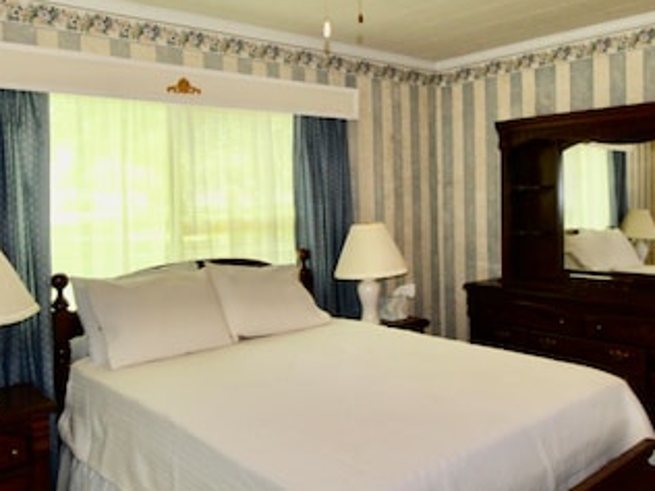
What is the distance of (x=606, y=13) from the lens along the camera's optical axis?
3.55 m

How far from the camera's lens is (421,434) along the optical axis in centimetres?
187

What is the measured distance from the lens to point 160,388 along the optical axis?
2386mm

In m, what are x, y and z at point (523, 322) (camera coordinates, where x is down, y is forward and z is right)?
(0.47, 3.88, 1.21)

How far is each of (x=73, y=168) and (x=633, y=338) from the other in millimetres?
3056

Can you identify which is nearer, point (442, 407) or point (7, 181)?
point (442, 407)

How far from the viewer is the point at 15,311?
2.47 m

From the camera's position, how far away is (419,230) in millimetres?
4721

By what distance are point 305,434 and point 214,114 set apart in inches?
86.7

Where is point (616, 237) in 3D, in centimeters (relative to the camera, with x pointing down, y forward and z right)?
(-5, 378, 175)

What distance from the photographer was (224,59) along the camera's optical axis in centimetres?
361

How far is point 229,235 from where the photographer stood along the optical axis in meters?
3.66

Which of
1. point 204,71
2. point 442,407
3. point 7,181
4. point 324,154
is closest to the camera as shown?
point 442,407

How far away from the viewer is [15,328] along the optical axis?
284cm

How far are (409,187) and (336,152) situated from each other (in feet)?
2.63

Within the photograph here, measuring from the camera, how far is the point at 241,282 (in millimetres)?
3274

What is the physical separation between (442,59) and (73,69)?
8.83 ft

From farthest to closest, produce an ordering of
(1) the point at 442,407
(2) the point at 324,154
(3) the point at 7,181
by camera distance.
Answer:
(2) the point at 324,154 → (3) the point at 7,181 → (1) the point at 442,407

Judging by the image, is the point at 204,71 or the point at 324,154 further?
the point at 324,154

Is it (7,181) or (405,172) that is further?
(405,172)

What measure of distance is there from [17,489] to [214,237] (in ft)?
5.29

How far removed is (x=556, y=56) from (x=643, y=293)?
5.28 ft

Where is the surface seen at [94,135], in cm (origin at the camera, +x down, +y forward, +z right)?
(-56, 314, -119)
